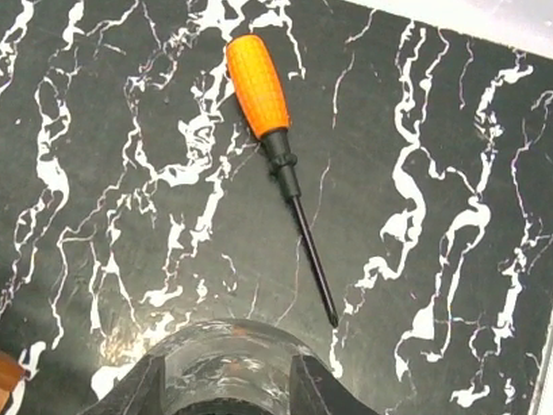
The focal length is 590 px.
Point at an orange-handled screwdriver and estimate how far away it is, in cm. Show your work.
Position in the image: (246, 53)
Edges: (241, 36), (337, 325)
Span in the image = √((337 - 241)² + (325 - 36)²) = 305 px
True span ≈ 18.5 cm
Distance = focal length × true span / span in the image = 590 × 18.5 / 305 = 35.8 cm
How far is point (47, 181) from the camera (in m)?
0.37
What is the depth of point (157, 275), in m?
0.36
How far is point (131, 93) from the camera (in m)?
0.38
